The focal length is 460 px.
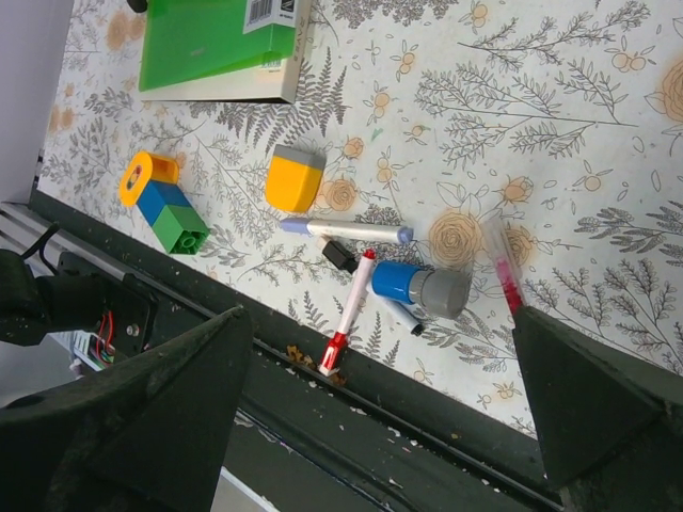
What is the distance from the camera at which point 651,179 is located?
0.257 meters

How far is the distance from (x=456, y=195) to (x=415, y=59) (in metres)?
0.113

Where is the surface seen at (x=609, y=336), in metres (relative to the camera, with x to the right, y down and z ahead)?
(0.164, 0.049, 0.266)

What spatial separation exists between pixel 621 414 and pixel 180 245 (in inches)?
17.33

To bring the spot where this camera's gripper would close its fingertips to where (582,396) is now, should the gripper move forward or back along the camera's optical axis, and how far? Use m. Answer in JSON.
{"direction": "back", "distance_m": 0.055}

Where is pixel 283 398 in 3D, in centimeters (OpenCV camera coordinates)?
(-5.0, 12.5, 41.1)

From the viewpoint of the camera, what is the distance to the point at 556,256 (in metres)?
0.287

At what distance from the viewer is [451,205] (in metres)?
0.329

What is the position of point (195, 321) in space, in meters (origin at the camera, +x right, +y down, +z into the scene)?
(-0.145, 0.066, 0.478)

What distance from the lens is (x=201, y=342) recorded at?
115mm

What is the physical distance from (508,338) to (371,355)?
10.9 centimetres

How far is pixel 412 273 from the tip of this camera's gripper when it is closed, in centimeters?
17.4

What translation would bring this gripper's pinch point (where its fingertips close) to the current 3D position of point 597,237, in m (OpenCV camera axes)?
(0.146, -0.032, 0.125)

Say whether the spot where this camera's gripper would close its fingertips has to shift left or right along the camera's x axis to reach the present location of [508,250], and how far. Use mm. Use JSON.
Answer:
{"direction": "right", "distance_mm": 99}

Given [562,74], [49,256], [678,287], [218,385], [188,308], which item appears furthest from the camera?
[49,256]

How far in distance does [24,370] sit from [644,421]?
79.6 cm

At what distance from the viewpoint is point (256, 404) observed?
42.8 cm

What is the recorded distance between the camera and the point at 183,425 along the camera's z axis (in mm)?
103

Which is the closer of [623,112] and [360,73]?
[623,112]

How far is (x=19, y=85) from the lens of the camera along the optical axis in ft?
2.341

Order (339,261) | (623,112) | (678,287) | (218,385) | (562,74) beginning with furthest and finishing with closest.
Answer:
(339,261)
(562,74)
(623,112)
(678,287)
(218,385)

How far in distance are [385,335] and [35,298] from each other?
0.353m

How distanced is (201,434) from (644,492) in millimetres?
93

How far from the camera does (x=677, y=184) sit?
0.819 ft

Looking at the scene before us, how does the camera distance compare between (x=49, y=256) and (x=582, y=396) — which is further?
(x=49, y=256)

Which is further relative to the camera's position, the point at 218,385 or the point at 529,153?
the point at 529,153

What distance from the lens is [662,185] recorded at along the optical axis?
0.833 feet
